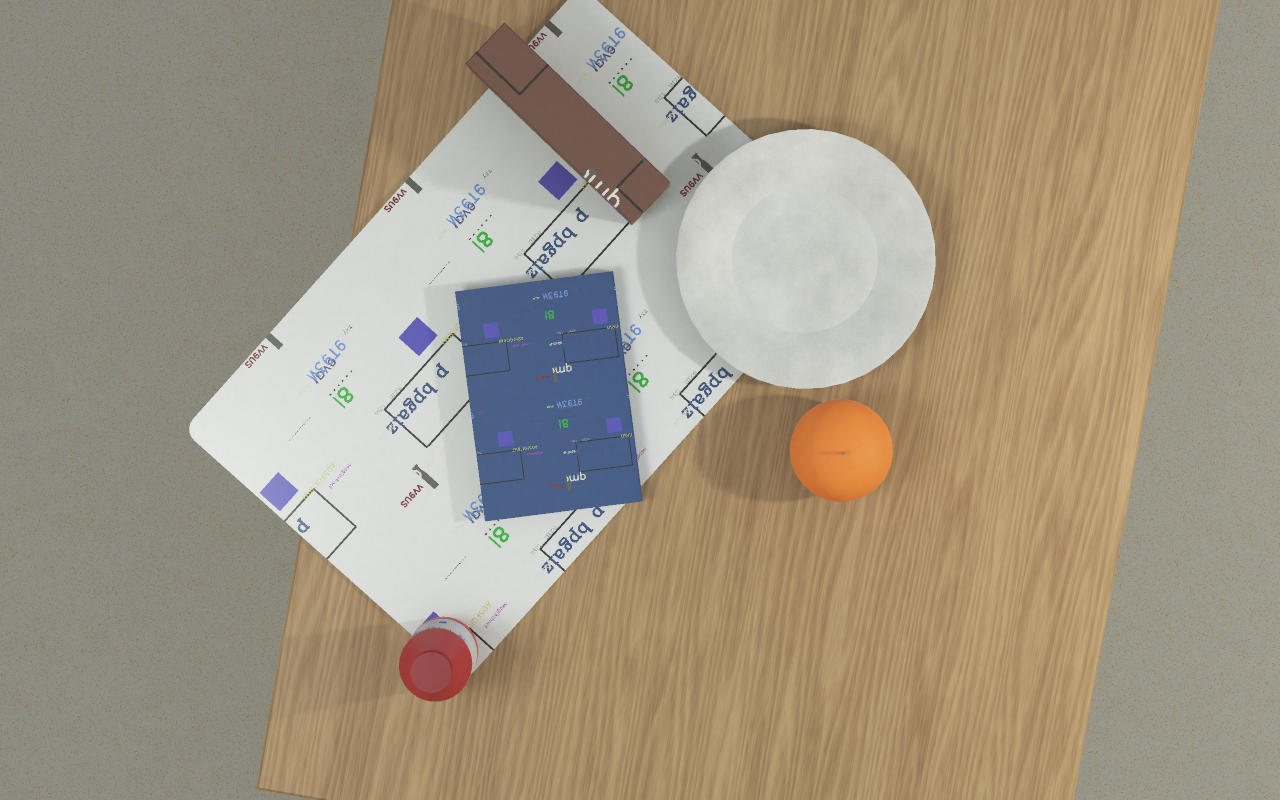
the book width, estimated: 0.12 m
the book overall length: 0.18 m
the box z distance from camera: 2.09 m
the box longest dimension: 0.17 m
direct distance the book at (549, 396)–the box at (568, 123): 0.22 m
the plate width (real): 0.20 m
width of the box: 0.04 m
